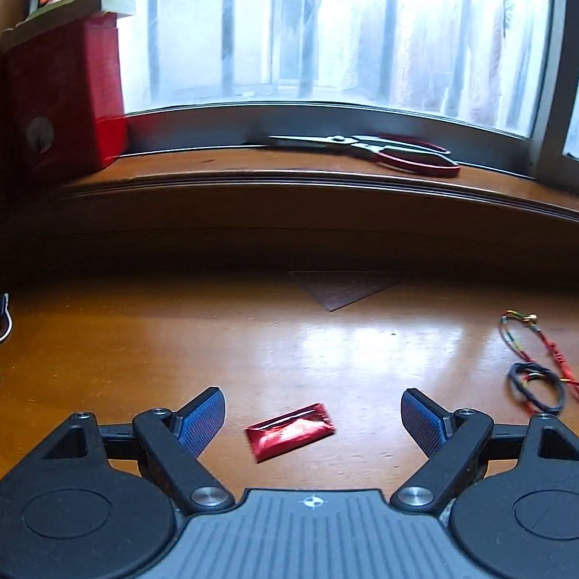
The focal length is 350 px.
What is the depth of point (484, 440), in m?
0.08
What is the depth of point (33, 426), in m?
0.20
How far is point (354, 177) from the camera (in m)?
0.32
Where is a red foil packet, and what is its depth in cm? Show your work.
Location: (289, 432)
Endpoints: (249, 446), (330, 418)
Apparent size = √((330 - 249)² + (446 - 418)²) = 86 px
Actual size ≈ 5.7 cm
Depth = focal length · actual size / apparent size = 350 · 5.7 / 86 = 23.2 cm
